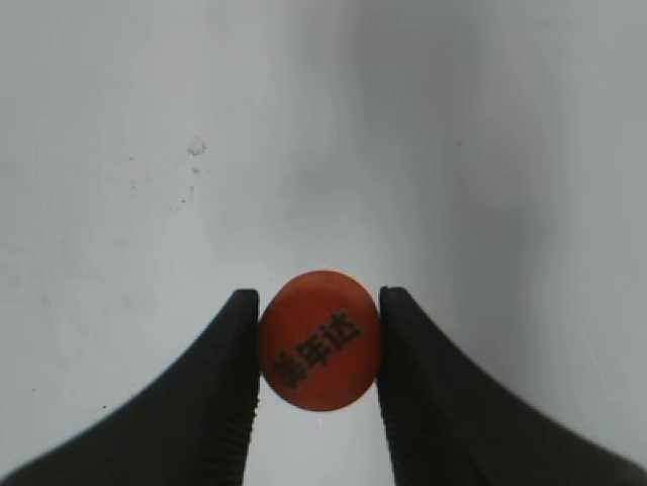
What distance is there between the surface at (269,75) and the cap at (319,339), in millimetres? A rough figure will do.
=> 131 mm
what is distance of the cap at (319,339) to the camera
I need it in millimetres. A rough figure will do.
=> 109 mm
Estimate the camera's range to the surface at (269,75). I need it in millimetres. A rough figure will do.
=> 205 mm
